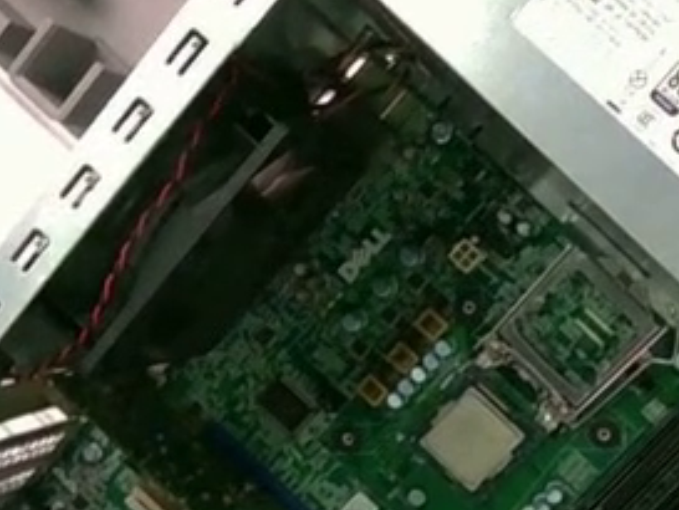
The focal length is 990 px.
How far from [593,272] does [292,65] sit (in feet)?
0.497

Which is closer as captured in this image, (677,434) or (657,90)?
(657,90)

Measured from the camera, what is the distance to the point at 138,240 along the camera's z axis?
27.4cm

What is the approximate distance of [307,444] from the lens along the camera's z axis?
16.34 inches

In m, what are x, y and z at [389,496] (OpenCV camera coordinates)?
(0.021, 0.101, 0.406)

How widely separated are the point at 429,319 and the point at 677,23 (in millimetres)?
181

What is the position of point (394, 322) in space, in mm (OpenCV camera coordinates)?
(23, 28, 407)

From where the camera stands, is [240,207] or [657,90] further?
[240,207]

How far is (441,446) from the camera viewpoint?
0.396 m

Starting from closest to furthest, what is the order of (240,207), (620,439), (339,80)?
(240,207)
(339,80)
(620,439)

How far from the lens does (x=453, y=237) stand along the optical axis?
0.401 metres

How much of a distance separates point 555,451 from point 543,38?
194 mm

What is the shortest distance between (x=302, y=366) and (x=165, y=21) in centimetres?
15.6

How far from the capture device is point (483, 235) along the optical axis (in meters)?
0.398

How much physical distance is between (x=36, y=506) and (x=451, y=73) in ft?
0.945

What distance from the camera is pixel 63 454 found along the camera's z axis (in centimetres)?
44.4

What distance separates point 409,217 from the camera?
0.406 m

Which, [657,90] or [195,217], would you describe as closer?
[657,90]

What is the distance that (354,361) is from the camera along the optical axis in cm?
41.1

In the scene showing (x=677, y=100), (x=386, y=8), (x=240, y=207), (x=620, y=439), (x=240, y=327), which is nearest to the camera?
(x=677, y=100)

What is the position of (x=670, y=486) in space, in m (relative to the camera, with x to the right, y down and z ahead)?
(0.131, 0.091, 0.370)

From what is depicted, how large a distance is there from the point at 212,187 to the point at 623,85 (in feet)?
0.363

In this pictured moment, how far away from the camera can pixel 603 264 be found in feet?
1.265
